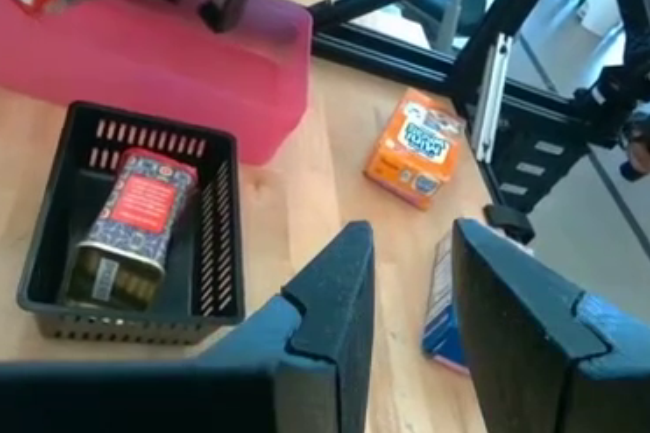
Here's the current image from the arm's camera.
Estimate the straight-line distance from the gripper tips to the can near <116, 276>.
My estimate: 24.3 cm.
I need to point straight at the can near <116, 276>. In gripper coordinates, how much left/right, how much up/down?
You'd move 13.9 cm to the left and 11.6 cm down.
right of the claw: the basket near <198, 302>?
No.
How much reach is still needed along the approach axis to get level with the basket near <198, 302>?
20.3 cm along the approach axis.
